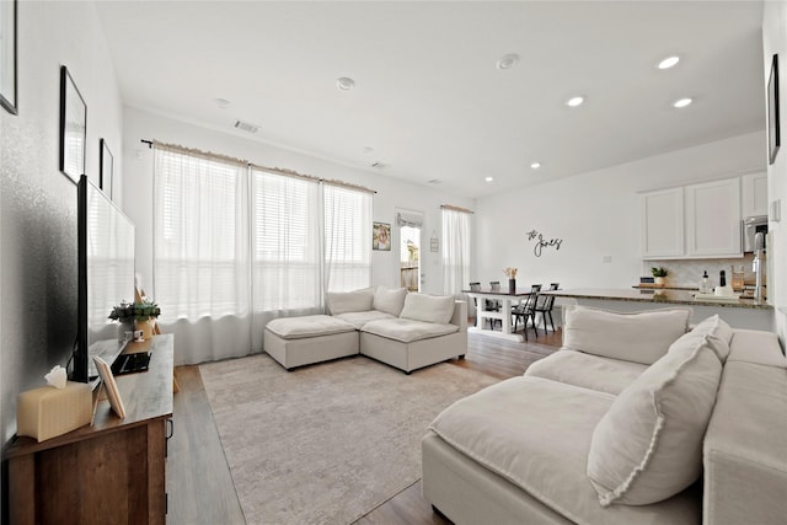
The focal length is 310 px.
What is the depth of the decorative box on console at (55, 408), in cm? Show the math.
Edges: (16, 419), (93, 405)
True size: about 25.3 cm
Apparent size = sqrt((93 - 16)^2 + (419 - 405)^2) = 78 px
Distance from the camera = focal length * true size / apparent size = 310 * 25.3 / 78 = 100.6 cm
